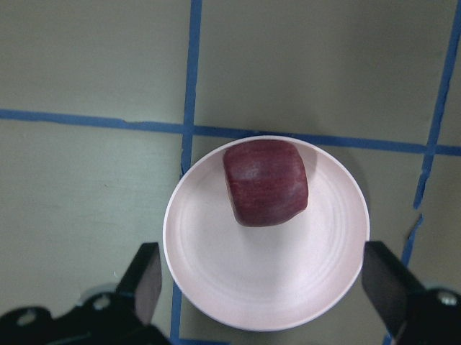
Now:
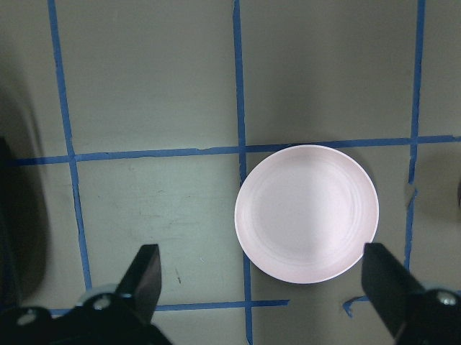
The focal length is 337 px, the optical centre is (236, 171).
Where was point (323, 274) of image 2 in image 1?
[282, 318]
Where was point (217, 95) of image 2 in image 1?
[159, 43]
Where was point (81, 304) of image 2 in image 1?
on the gripper
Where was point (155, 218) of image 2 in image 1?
[53, 211]
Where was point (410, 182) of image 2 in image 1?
[415, 205]
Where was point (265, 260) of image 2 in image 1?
[202, 289]
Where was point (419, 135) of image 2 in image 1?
[439, 143]
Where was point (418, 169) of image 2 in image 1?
[429, 189]
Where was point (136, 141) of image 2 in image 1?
[32, 97]
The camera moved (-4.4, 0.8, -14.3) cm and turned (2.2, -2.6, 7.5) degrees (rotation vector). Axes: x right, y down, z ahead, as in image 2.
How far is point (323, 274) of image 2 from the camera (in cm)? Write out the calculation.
Match in image 1: (282, 318)
Lens distortion: small
Without the rotation = (282, 318) rotated by (-2.2, 2.6, -7.5) degrees = (319, 326)
Disparity in y = 326 − 274 = 52 px
Pixels from centre = 326 − 171 = 155 px
Depth = (focal length × move down − pixels from centre × move ahead) ÷ disparity = (337 × 0.8 − 155 × (-14.3)) ÷ 52 = (269.6 − (-2216.5)) ÷ 52 = 2486.1 ÷ 52 = 47.8 cm
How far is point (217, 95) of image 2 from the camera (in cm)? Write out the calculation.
Match in image 1: (159, 43)
Lens distortion: small
Without the rotation = (159, 43) rotated by (-2.2, 2.6, -7.5) degrees = (161, 69)
Disparity in x = 161 − 217 = -56 px
Pixels from centre = 161 − 236 = -75 px
Depth = (focal length × move right − pixels from centre × move ahead) ÷ disparity = (337 × (-4.4) − (-75) × (-14.3)) ÷ (-56) = (-1482.8 − 1072.5) ÷ (-56) = -2555.3 ÷ (-56) = 45.6 cm
